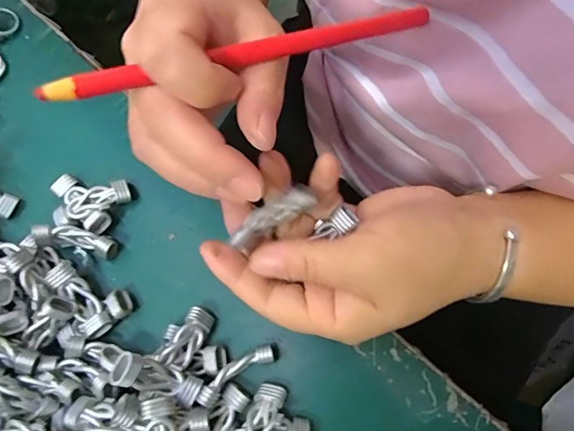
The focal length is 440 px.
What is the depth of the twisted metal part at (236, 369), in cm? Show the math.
Edges: (197, 402), (273, 345)
True span across the line of sight ≈ 5.0 cm
Apparent span = √((273 − 197)² + (402 − 345)²) = 95 px
Distance from the camera = focal length × true span / apparent span = 440 × 5.0 / 95 = 23.2 cm
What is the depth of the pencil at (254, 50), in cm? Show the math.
Edges: (34, 95), (428, 18)
True span across the line of sight ≈ 17.1 cm
Apparent span = √((428 − 34)² + (95 − 18)²) = 401 px
Distance from the camera = focal length × true span / apparent span = 440 × 17.1 / 401 = 18.8 cm
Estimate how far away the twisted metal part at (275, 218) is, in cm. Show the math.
Edges: (231, 246), (310, 190)
True span across the line of sight ≈ 4.6 cm
Apparent span = √((310 − 231)² + (246 − 190)²) = 97 px
Distance from the camera = focal length × true span / apparent span = 440 × 4.6 / 97 = 20.9 cm
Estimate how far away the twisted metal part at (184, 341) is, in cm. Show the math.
Edges: (204, 308), (167, 364)
True span across the line of sight ≈ 3.6 cm
Apparent span = √((204 − 167)² + (364 − 308)²) = 67 px
Distance from the camera = focal length × true span / apparent span = 440 × 3.6 / 67 = 23.6 cm
